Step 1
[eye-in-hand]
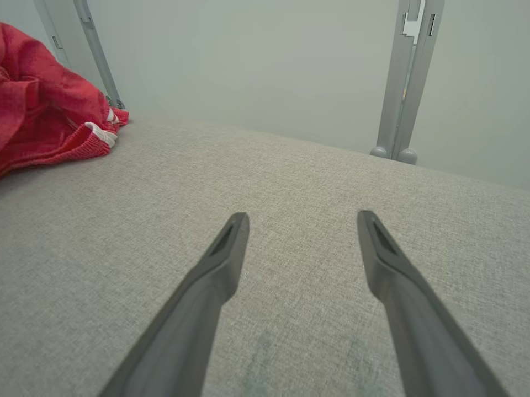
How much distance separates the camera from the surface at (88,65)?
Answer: 0.976 m.
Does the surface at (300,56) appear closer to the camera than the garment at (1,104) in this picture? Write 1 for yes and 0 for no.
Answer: 0
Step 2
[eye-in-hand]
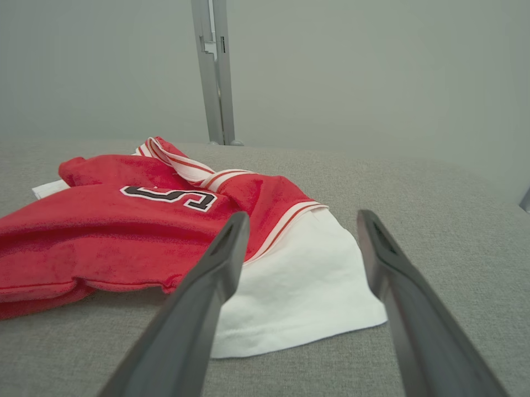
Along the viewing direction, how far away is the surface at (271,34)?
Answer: 0.635 m.
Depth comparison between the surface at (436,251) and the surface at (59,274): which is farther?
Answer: The surface at (436,251).
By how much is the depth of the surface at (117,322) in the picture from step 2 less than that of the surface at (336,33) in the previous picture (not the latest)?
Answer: 0.340 m.
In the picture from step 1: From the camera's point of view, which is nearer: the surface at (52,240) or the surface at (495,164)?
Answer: The surface at (52,240).
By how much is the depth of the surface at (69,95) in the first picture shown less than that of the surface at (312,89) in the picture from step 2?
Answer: 0.354 m.
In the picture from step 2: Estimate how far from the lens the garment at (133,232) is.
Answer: 0.208 m.
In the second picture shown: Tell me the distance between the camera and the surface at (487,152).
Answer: 0.716 m.
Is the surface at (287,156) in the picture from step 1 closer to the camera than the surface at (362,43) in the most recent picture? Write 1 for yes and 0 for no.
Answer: 1
